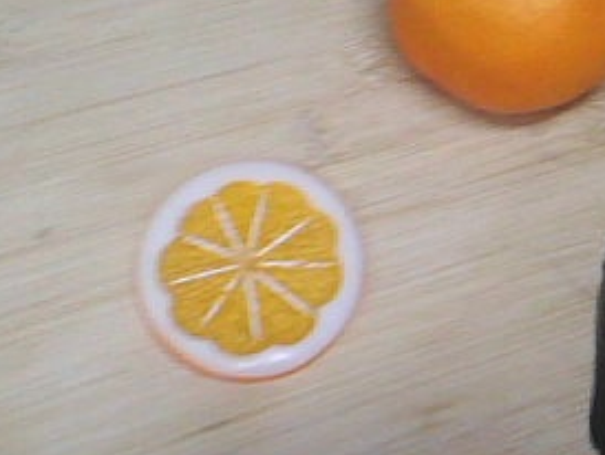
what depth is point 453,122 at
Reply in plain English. It's about 30.8 cm away.
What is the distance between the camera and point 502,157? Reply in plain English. 30.3 cm from the camera.
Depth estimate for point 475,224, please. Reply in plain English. 29.3 cm.
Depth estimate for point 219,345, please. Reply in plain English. 26.7 cm from the camera.
